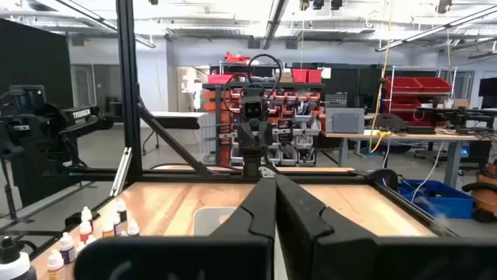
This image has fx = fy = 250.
Measured along the approach axis, the fingertips are short of the white cap seen at (66, 240) by 21.5 centimeters.
Relative to the gripper, the white cap seen at (66, 240) is on the left.
